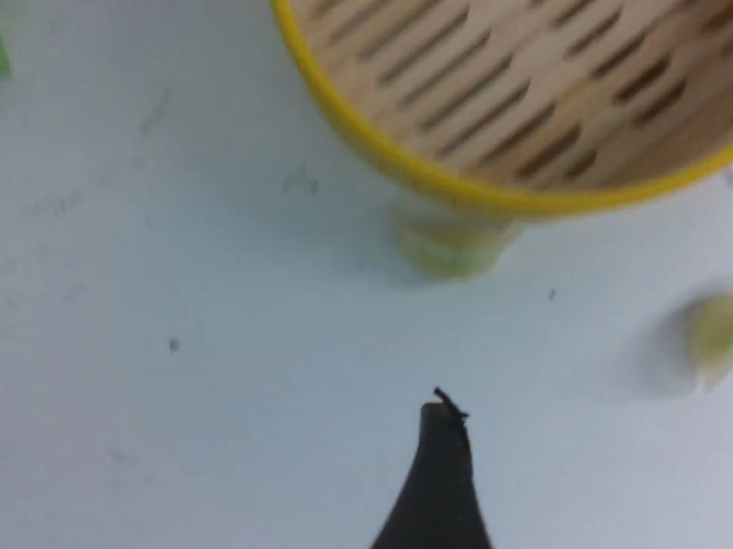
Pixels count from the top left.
Distance of the point at x=172, y=27 from the lens? Answer in mm. Tell me briefly. Around 329 mm.
Give me the range from the camera to the point at x=621, y=482. Answer in mm. Answer in a sentence. The point at x=621, y=482 sits about 320 mm away.
Tell me the distance from the viewpoint to the point at x=650, y=101. Answer in mm. Tell me briefly. 291 mm, roughly.
